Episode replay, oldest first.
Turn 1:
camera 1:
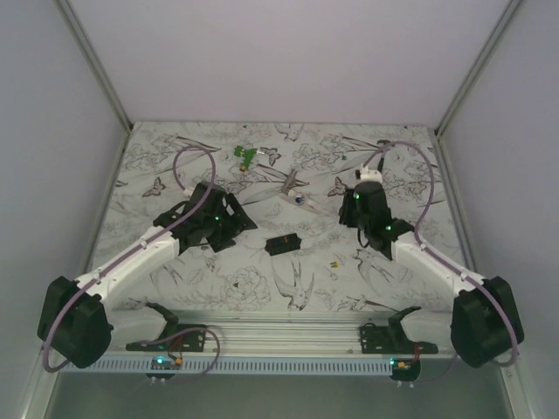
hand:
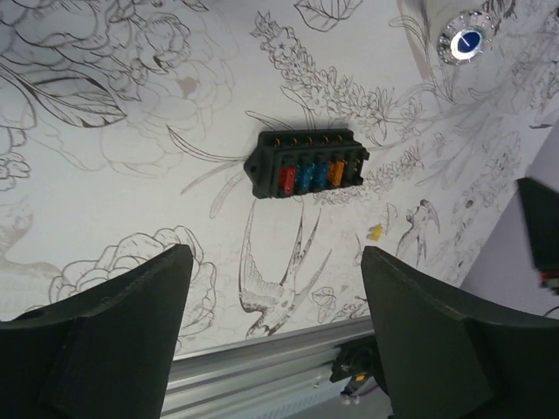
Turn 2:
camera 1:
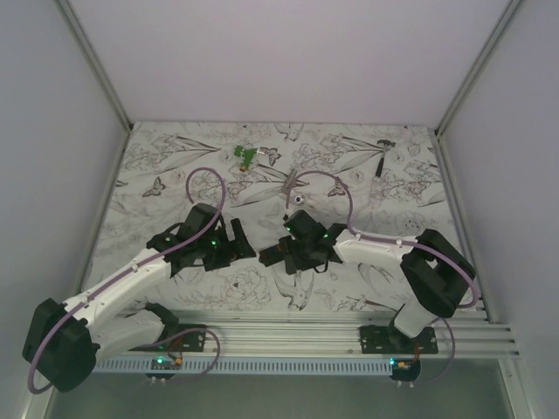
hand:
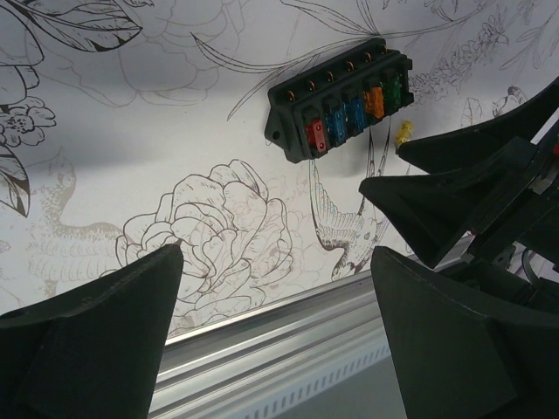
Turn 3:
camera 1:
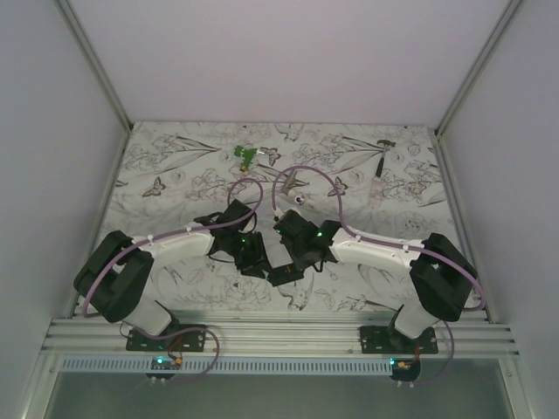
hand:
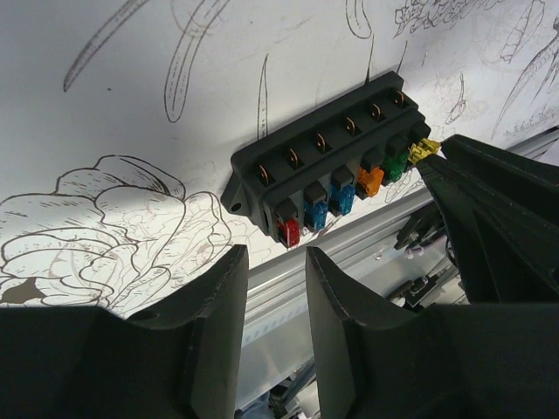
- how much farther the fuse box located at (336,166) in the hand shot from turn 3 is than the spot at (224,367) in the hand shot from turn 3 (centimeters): 4
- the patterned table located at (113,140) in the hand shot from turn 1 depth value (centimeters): 20
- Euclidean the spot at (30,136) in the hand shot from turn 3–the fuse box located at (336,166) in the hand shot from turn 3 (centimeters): 11
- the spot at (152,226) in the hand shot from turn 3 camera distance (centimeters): 15
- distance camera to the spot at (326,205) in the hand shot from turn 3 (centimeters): 16
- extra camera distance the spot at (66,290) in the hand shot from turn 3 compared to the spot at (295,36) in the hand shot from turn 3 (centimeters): 3
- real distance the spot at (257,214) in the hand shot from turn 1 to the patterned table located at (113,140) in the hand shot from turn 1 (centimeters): 13
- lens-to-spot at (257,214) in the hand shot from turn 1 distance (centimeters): 29
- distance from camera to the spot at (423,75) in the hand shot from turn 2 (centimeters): 28
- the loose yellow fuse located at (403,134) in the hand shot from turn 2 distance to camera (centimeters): 29
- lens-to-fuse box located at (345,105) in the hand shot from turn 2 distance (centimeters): 21
